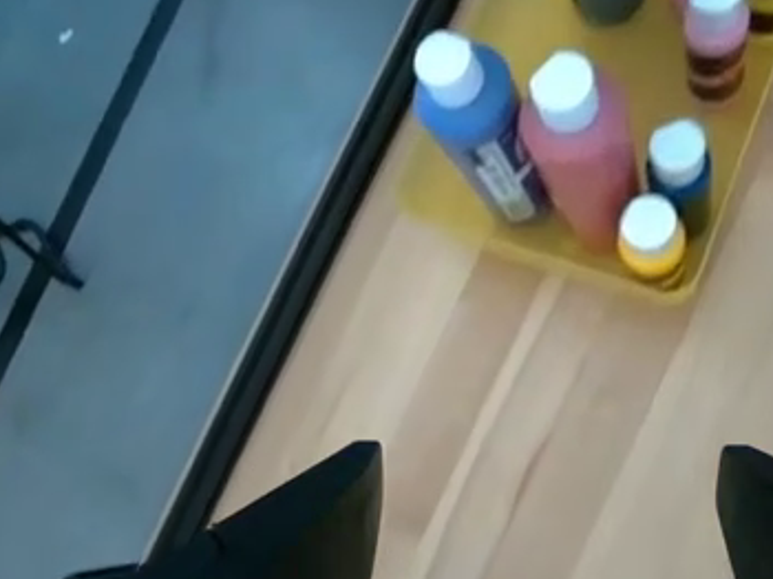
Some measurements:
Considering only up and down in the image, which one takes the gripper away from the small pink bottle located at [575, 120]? down
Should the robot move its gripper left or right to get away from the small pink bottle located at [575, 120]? left
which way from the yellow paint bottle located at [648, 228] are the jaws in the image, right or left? left
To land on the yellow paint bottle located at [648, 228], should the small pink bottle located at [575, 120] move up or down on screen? down
